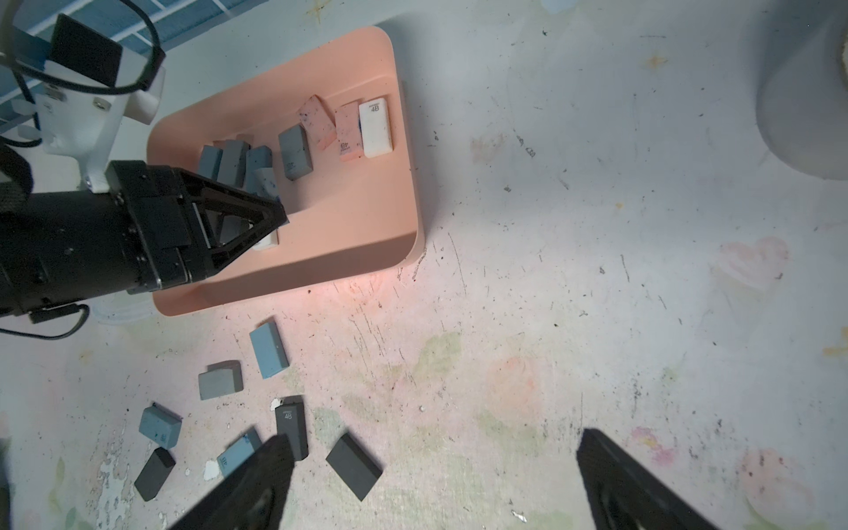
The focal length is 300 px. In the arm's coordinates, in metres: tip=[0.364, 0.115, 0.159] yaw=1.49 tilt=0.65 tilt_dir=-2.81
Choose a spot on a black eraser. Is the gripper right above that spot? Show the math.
Black eraser: at (289, 411)
Spot straight below the gripper: (483, 365)
Gap right in the image ≈ -0.173 m
Gap up in the image ≈ -0.046 m
Image right, in the arm's axes = (cos(yaw), sin(yaw)) = (cos(1.49), sin(1.49)) = (0.081, 0.997)
Image up, in the arm's axes = (-sin(yaw), cos(yaw)) = (-0.997, 0.081)
Move = gap right * image right + gap up * image up = -0.173 * (0.081, 0.997) + (-0.046) * (-0.997, 0.081) = (0.032, -0.176) m
Goal = tip + move = (0.364, 0.115) + (0.032, -0.176) = (0.396, -0.061) m
Distance to move = sqrt(0.032^2 + (-0.176)^2) = 0.179 m
Lined up (within 0.02 m)? 0.179 >= 0.02, so no
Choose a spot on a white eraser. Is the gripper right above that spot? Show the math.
White eraser: at (375, 109)
Spot straight below the gripper: (483, 365)
Gap right in the image ≈ -0.091 m
Gap up in the image ≈ 0.208 m
Image right, in the arm's axes = (cos(yaw), sin(yaw)) = (cos(1.49), sin(1.49)) = (0.081, 0.997)
Image up, in the arm's axes = (-sin(yaw), cos(yaw)) = (-0.997, 0.081)
Move = gap right * image right + gap up * image up = -0.091 * (0.081, 0.997) + 0.208 * (-0.997, 0.081) = (-0.215, -0.074) m
Goal = tip + move = (0.364, 0.115) + (-0.215, -0.074) = (0.149, 0.041) m
Distance to move = sqrt((-0.215)^2 + (-0.074)^2) = 0.227 m
Lined up (within 0.02 m)? 0.227 >= 0.02, so no
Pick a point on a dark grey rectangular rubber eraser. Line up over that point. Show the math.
Dark grey rectangular rubber eraser: at (354, 466)
Spot straight below the gripper: (483, 365)
Gap right in the image ≈ -0.107 m
Gap up in the image ≈ -0.082 m
Image right, in the arm's axes = (cos(yaw), sin(yaw)) = (cos(1.49), sin(1.49)) = (0.081, 0.997)
Image up, in the arm's axes = (-sin(yaw), cos(yaw)) = (-0.997, 0.081)
Move = gap right * image right + gap up * image up = -0.107 * (0.081, 0.997) + (-0.082) * (-0.997, 0.081) = (0.073, -0.113) m
Goal = tip + move = (0.364, 0.115) + (0.073, -0.113) = (0.437, 0.002) m
Distance to move = sqrt(0.073^2 + (-0.113)^2) = 0.135 m
Lined up already (within 0.02 m)? 0.135 >= 0.02, so no
